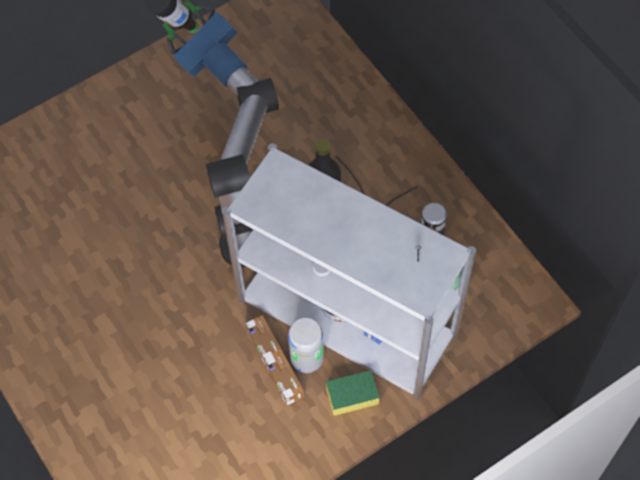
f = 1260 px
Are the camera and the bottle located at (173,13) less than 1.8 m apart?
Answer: no
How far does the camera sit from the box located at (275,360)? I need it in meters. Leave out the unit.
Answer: 2.68
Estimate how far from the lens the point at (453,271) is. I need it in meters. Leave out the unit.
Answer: 2.35
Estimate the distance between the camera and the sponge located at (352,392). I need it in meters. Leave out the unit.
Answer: 2.64
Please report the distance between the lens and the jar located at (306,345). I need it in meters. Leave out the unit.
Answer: 2.58
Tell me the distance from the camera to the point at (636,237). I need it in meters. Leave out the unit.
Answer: 2.62
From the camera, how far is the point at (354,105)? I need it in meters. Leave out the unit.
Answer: 3.01
